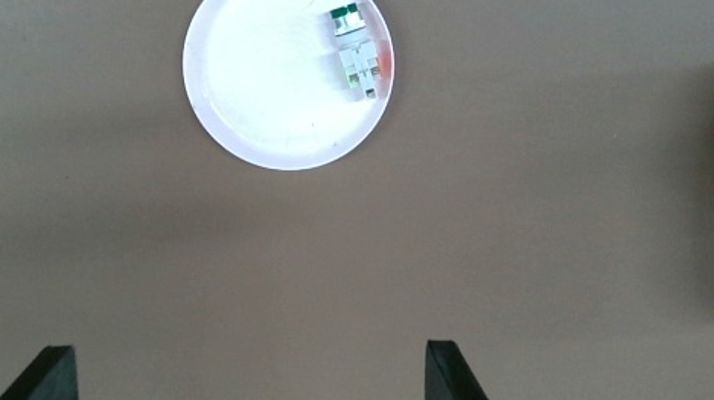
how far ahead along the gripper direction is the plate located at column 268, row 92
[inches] Roughly 14.9 in.
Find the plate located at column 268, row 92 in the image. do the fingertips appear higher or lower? Lower.
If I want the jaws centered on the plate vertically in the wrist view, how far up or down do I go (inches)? 2.6 in up.
